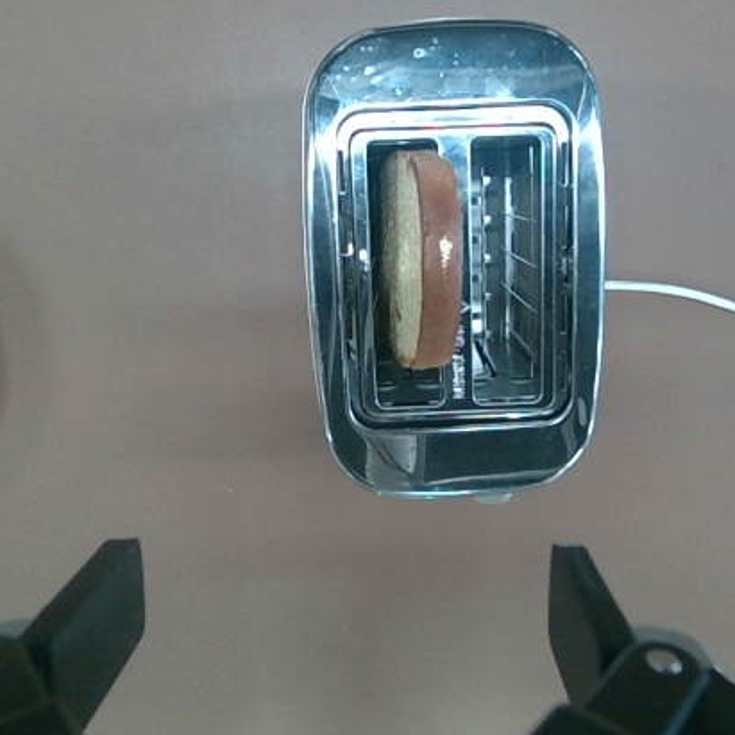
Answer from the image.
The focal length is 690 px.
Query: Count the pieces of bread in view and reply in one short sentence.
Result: There is one piece of bread.
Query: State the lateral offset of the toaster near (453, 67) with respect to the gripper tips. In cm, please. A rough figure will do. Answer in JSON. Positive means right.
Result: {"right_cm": 4}
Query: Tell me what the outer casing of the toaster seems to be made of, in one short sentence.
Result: It seems to be made of shiny, polished metal.
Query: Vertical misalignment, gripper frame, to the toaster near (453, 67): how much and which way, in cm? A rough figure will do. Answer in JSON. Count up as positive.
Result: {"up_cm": 16}
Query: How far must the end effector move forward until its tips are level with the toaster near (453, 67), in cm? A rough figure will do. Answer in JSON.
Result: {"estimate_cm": 19}
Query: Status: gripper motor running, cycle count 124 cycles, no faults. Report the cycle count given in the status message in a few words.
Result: 124 cycles
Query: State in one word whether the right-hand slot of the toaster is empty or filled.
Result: Empty
